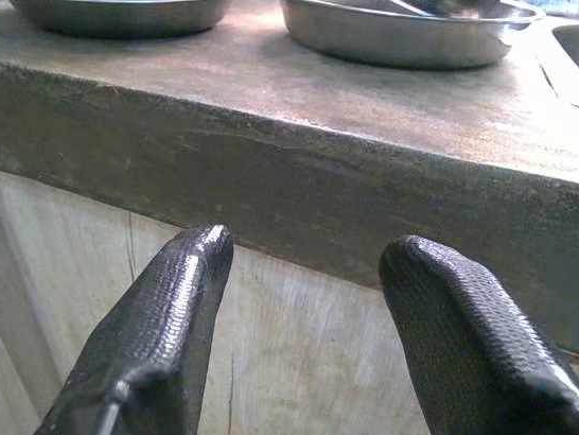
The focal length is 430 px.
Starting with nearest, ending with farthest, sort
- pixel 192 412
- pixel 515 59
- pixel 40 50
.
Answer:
1. pixel 192 412
2. pixel 40 50
3. pixel 515 59

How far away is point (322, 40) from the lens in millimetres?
273

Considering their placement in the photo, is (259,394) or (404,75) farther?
(259,394)

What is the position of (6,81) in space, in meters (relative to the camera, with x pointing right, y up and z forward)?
(-0.157, 0.076, 0.232)

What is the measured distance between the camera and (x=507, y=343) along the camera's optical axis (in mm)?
62

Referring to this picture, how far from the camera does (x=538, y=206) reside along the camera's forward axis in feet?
0.537

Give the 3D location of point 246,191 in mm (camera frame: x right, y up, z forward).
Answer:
(-21, 13, 211)

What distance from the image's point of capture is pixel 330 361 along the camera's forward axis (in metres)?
0.292

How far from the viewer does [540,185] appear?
0.160 meters

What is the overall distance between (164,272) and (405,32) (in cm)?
22.1

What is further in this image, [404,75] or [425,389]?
[404,75]

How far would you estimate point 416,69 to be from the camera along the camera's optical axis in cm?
26.8

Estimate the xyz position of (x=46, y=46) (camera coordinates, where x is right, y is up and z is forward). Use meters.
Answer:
(-0.152, 0.107, 0.260)

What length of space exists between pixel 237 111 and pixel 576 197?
0.138m

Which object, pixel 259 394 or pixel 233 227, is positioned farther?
pixel 259 394

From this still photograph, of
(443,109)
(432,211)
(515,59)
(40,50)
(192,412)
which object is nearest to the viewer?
(192,412)

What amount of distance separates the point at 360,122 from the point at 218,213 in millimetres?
86

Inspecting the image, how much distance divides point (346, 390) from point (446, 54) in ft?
0.754

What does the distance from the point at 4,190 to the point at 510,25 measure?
366 millimetres

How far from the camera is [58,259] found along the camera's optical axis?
35.9 cm

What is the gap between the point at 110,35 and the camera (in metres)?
0.279

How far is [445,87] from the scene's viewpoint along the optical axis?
241 millimetres
